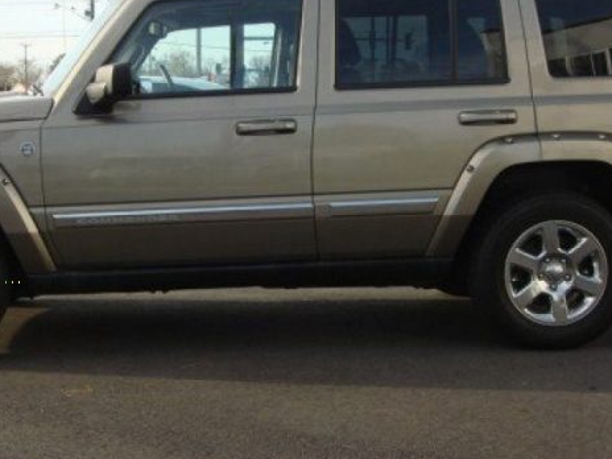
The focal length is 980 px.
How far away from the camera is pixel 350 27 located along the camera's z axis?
17.5 ft

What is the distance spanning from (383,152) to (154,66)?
1.33 m

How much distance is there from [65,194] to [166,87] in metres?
0.79

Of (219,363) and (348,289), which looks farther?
(348,289)

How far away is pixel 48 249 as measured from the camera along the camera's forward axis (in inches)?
205

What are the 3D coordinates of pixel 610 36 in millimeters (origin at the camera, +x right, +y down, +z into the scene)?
(1695, -1079, 5498)

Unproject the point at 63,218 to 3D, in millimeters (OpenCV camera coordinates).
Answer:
(-1292, -60, 5165)

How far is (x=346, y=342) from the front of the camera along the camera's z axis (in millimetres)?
5848

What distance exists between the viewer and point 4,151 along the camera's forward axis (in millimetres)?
5117

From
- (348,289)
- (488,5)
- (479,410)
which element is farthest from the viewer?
(348,289)

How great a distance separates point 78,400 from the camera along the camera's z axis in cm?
471

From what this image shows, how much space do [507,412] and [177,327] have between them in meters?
2.41

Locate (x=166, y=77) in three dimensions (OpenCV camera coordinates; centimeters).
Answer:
(-76, -83, 528)

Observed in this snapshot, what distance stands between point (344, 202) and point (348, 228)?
149 millimetres

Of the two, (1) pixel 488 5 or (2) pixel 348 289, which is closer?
(1) pixel 488 5

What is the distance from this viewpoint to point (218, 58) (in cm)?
532

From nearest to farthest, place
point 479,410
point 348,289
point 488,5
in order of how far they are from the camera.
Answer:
1. point 479,410
2. point 488,5
3. point 348,289

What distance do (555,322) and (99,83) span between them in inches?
110

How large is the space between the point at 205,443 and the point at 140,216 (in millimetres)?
1479

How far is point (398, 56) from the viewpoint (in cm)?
537

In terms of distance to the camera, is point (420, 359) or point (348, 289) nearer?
point (420, 359)

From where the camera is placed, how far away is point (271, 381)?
5.03 meters

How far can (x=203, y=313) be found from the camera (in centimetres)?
664
